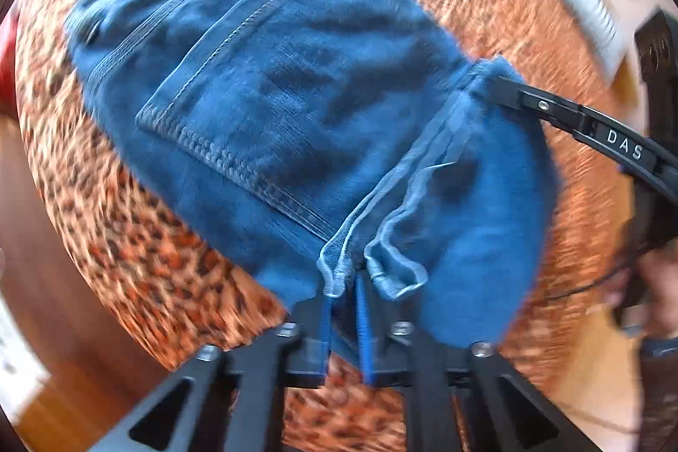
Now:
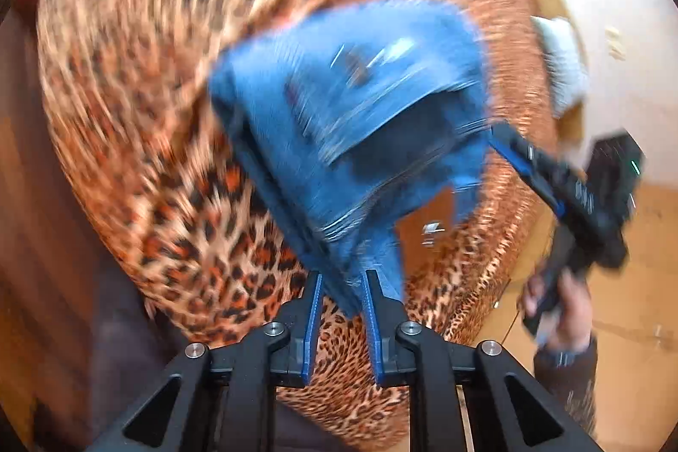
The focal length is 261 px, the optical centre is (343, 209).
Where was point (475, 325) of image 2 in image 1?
[559, 352]
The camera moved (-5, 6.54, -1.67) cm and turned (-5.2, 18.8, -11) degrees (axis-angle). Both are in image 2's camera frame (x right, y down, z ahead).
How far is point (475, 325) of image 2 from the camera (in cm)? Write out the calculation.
Same point in image 1: (559, 352)
Lens distortion: too large to triangulate
Estimated depth ≈ 51.2 cm
